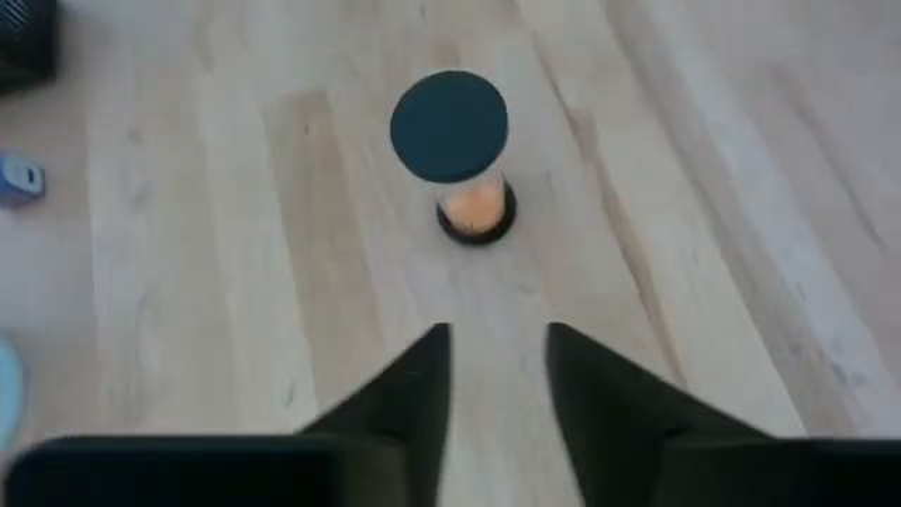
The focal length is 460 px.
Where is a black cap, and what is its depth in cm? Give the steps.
Location: (448, 119)
Edges: (392, 126), (507, 126)
Span in the image = 507 - 392 = 115 px
Physical span ~ 4.2 cm
Depth = focal length * physical span / span in the image = 460 * 4.2 / 115 = 16.8 cm
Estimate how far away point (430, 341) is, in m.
0.094
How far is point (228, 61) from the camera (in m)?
0.310
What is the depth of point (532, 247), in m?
0.247
